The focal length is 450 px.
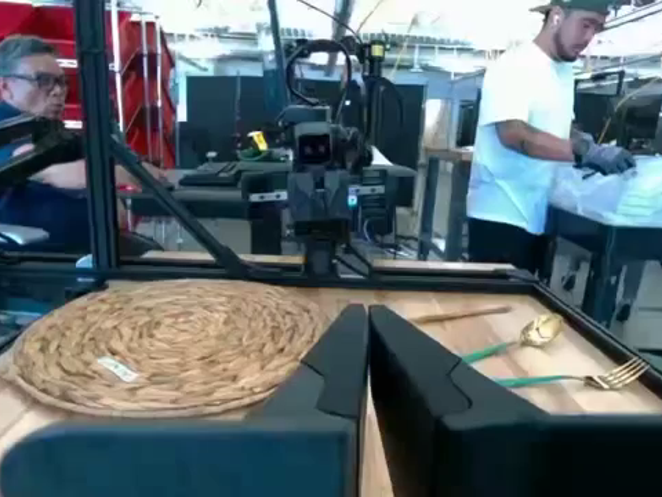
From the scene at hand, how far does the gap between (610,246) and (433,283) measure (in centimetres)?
87.6

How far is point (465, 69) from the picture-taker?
364.2 cm

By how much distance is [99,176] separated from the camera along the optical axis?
2.262 feet

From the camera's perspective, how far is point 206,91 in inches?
136.28

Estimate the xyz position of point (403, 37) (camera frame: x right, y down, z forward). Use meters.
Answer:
(0.584, -1.698, 3.598)

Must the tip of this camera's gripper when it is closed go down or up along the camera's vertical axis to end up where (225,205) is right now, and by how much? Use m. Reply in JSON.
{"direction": "up", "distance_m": 0.127}

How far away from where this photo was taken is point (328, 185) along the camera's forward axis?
559 mm

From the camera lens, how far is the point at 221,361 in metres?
0.475

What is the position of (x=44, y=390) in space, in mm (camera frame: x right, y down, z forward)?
(-269, 133, 413)

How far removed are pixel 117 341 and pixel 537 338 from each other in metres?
0.515

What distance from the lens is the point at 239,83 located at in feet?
11.397

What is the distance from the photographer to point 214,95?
3.471 m

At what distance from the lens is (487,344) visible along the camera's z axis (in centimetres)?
56.9

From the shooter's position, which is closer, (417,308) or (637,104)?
(417,308)

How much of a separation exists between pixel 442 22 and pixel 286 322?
11.968 ft

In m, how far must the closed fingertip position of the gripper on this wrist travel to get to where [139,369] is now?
0.415

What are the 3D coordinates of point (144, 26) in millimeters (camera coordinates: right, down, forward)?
(-1199, -1421, 2835)

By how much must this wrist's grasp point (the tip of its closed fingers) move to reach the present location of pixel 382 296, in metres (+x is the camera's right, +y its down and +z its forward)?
(0.073, 0.057, 0.608)

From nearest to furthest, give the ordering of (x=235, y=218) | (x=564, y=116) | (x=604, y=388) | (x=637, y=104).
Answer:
(x=604, y=388) < (x=235, y=218) < (x=564, y=116) < (x=637, y=104)

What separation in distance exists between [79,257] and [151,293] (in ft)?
0.699

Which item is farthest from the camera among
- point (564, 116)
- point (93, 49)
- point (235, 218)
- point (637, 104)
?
point (637, 104)

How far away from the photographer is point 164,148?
123.27 inches

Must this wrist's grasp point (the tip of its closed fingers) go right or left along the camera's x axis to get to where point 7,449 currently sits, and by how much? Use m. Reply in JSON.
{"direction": "left", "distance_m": 0.268}

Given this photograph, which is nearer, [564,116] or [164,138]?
[564,116]

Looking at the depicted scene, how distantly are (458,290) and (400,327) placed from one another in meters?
0.690

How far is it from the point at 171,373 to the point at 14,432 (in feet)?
0.444
